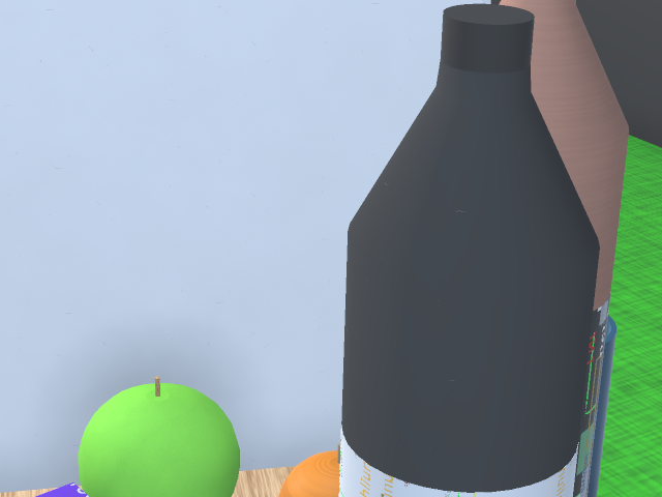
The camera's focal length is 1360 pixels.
depth margin pixel [238, 252] over pixel [535, 386] = 255 millimetres
distance from pixel [160, 424] to the bottle at [469, 289] = 273 millimetres
the bottle at [469, 289] z-depth = 438 millimetres
measured depth of pixel [160, 424] = 668 millimetres
pixel [561, 391] distance to camera = 465 millimetres
